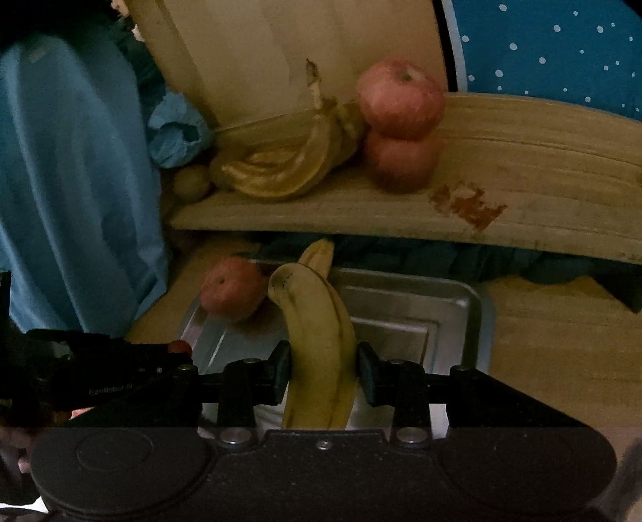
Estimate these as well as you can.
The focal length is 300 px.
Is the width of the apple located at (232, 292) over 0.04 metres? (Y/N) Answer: Y
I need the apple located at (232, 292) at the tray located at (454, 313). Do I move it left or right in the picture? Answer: right
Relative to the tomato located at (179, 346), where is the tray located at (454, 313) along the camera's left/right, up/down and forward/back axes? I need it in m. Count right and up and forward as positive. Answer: 0.241, 0.030, 0.003
